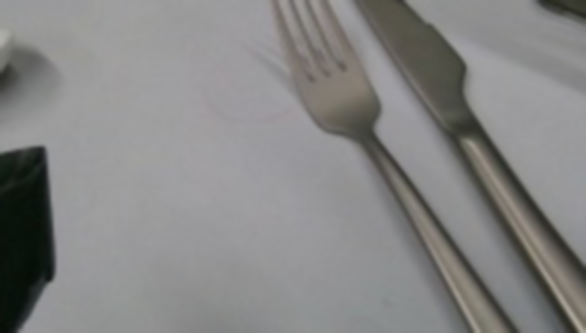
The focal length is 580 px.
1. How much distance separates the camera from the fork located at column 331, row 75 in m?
0.202
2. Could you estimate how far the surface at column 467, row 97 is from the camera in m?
0.187
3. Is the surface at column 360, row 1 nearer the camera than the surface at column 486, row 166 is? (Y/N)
N
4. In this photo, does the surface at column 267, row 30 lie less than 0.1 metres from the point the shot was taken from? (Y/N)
N
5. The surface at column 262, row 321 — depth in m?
0.151
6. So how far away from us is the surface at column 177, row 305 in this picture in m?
0.157
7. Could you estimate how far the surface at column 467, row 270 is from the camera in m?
0.150
